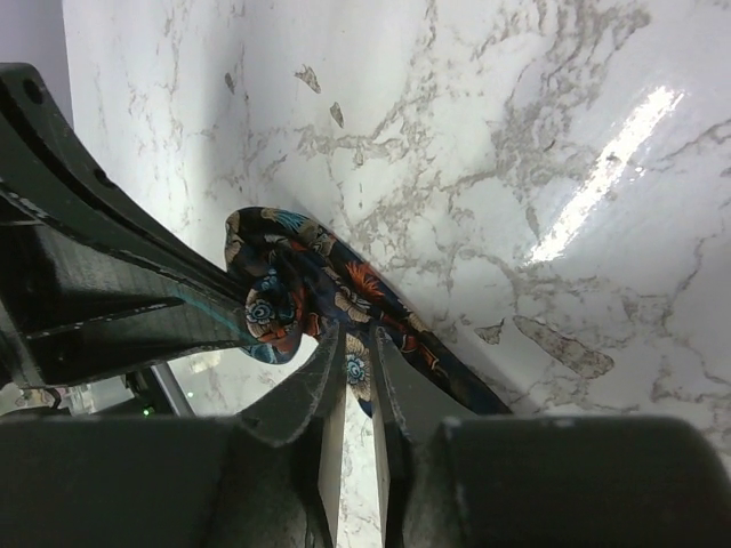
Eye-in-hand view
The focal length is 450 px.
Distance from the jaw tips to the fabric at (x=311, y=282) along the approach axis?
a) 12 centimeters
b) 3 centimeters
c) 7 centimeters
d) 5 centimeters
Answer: b) 3 centimeters
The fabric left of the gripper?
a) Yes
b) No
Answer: a) Yes
